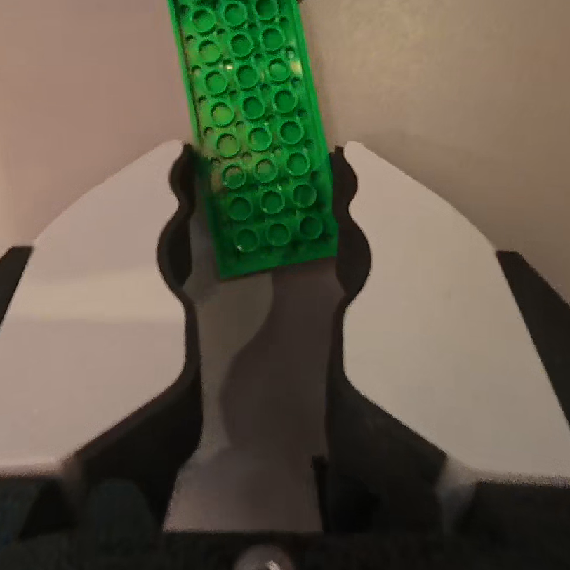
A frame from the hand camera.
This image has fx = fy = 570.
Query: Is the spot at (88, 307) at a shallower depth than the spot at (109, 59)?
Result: yes
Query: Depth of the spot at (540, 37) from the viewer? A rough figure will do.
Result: ~6 in
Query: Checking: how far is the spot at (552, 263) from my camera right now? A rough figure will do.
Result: ~6 in
